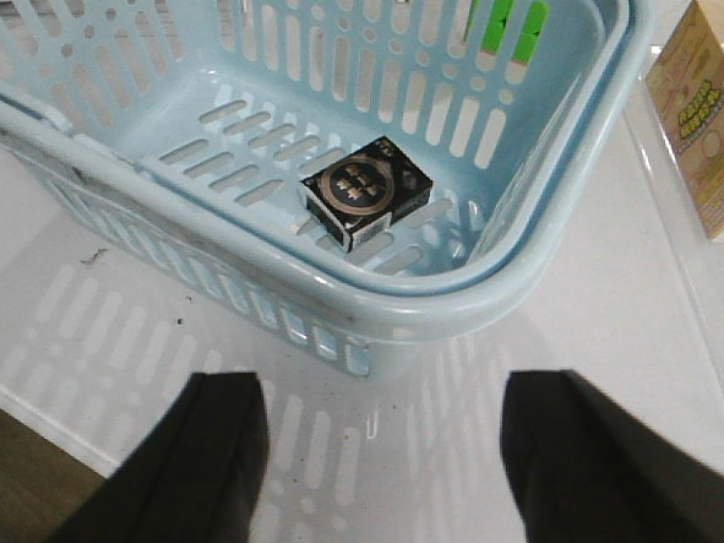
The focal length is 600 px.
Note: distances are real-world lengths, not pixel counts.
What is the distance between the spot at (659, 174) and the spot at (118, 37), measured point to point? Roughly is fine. approx. 40 centimetres
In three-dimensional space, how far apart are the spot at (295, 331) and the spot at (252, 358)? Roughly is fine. approx. 5 centimetres
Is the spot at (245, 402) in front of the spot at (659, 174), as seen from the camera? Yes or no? yes
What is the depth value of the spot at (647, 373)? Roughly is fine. approx. 39 centimetres
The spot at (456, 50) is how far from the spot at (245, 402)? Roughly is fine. approx. 31 centimetres
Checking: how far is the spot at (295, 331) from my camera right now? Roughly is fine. approx. 34 centimetres
